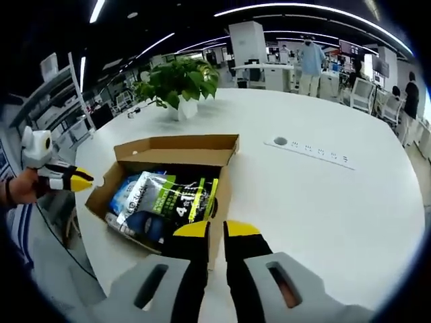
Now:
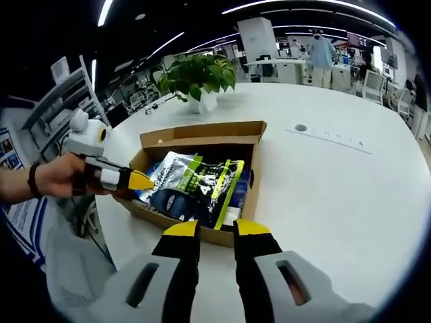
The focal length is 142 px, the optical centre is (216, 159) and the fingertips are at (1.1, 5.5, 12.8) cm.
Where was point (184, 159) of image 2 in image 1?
[157, 179]
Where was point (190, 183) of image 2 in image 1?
[165, 204]
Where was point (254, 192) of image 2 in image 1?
[221, 216]
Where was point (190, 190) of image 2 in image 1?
[166, 212]
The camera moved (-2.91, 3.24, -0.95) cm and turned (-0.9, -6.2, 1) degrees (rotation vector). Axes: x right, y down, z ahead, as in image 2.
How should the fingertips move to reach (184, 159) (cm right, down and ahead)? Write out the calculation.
In image 1: (157, 179)
Lens distortion: too large to triangulate
Estimated depth ≈ 26.6 cm
Right of the camera = (x - centre x) * depth / focal length = (184 - 216) * 26.6 / 142 = -6.0 cm
Down from the camera = (y - centre y) * depth / focal length = (159 - 159) * 26.6 / 142 = 0.0 cm
From the fingertips = (right, down, depth) - fingertips = (-6.0, 0.0, 26.6) - (1.1, 5.5, 12.8) = (-7.1, -5.5, 13.8) cm
Between the fingers? no
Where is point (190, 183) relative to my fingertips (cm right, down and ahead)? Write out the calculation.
In image 1: (165, 204)
Lens distortion: too large to triangulate
Estimated depth ≈ 22.1 cm
Right of the camera = (x - centre x) * depth / focal length = (190 - 216) * 22.1 / 142 = -4.0 cm
Down from the camera = (y - centre y) * depth / focal length = (183 - 159) * 22.1 / 142 = 3.7 cm
From the fingertips = (right, down, depth) - fingertips = (-4.0, 3.7, 22.1) - (1.1, 5.5, 12.8) = (-5.1, -1.8, 9.3) cm
Between the fingers? no
